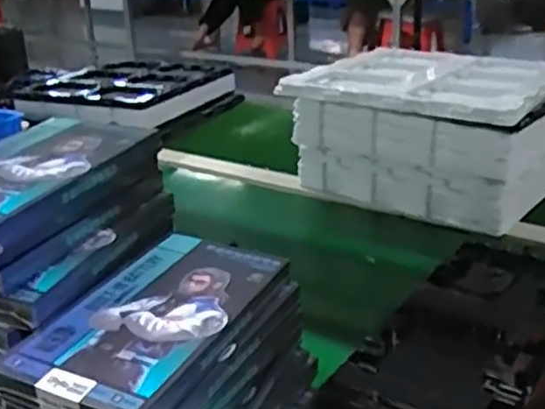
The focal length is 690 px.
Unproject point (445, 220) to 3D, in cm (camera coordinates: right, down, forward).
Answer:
(20.4, 1.9, 81.8)

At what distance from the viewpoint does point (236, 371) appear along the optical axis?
398mm

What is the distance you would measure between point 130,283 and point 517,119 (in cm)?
47.3

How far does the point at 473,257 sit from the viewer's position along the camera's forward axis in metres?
0.677

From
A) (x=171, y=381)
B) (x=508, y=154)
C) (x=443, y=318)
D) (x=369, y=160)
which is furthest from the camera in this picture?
(x=369, y=160)

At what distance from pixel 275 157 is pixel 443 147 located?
42.8 centimetres

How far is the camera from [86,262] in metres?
0.433

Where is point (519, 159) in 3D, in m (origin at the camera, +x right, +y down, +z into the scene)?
(0.271, -0.049, 0.762)

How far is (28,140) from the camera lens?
19.14 inches

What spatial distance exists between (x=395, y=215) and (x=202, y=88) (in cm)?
53.2

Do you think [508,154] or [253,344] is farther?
[508,154]

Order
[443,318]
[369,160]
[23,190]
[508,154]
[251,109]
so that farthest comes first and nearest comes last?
[251,109] > [369,160] > [508,154] > [443,318] > [23,190]

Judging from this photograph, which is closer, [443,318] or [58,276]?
[58,276]

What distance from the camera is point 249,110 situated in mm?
1318

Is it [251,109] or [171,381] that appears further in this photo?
[251,109]

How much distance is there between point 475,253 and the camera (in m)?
0.678

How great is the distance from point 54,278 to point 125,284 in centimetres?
4.3

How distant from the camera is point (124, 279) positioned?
17.12 inches

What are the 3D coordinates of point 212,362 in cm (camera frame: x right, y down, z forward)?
(-3.3, 8.6, 37.6)

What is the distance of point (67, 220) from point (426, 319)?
31.9 centimetres

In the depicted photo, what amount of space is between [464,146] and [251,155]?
465 mm

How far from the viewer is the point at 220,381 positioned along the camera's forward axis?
15.10 inches

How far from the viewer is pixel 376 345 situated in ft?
1.786
